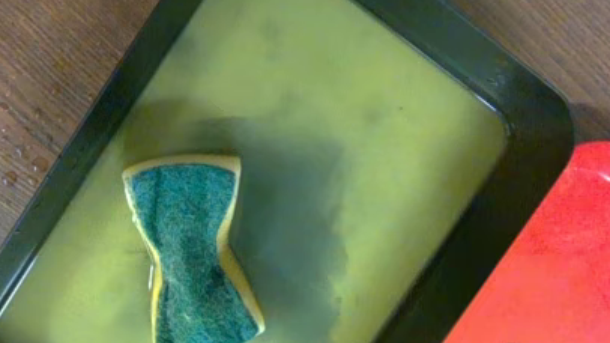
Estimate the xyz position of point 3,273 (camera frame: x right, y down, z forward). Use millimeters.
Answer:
(-136, 45, 205)

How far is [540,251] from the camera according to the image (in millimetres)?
279

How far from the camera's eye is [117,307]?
0.235 meters

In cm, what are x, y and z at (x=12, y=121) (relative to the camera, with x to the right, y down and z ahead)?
(-13.8, -2.4, 21.9)

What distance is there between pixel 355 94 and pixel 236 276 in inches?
4.27

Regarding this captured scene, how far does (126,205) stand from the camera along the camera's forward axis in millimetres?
232

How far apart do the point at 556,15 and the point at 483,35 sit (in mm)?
77

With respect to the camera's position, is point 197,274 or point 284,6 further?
point 284,6

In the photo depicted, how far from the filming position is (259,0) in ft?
0.790

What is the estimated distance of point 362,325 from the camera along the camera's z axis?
26.1 centimetres

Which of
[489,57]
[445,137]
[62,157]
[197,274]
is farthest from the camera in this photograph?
[445,137]

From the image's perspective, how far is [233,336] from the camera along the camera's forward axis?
21.9 centimetres

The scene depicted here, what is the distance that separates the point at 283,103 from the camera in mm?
246

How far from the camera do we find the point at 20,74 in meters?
0.218

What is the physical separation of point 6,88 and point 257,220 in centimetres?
13.5

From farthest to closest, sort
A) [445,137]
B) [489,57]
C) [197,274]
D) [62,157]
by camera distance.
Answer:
[445,137] → [489,57] → [197,274] → [62,157]

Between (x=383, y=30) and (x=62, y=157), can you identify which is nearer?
(x=62, y=157)

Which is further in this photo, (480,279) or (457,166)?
(457,166)

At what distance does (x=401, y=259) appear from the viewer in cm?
26.3

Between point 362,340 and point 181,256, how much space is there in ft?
0.368

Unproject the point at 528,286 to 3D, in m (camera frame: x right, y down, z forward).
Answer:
(0.123, 0.064, 0.280)

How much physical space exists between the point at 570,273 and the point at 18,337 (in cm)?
29.7

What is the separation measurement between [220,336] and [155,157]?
9.1 centimetres
